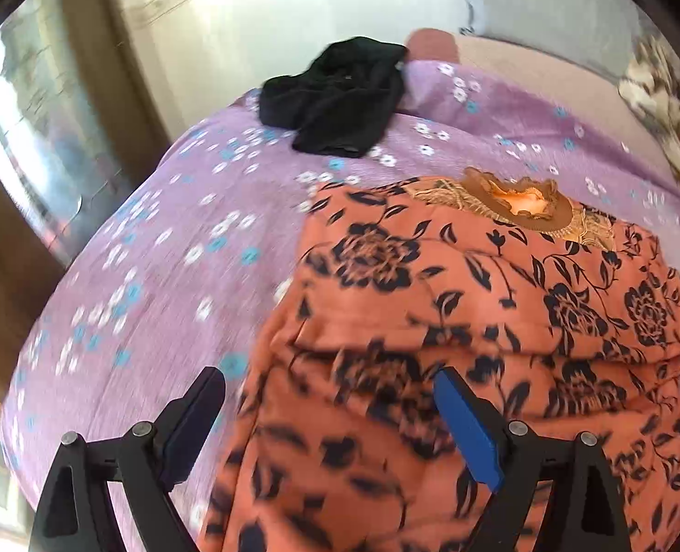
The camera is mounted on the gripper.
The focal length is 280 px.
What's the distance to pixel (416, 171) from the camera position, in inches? ~12.9 inches
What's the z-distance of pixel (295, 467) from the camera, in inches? ~4.6 inches
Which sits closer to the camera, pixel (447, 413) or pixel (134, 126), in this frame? Pixel (447, 413)
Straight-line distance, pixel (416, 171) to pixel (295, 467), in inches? ~13.0 inches
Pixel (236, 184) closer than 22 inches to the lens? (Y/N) Y
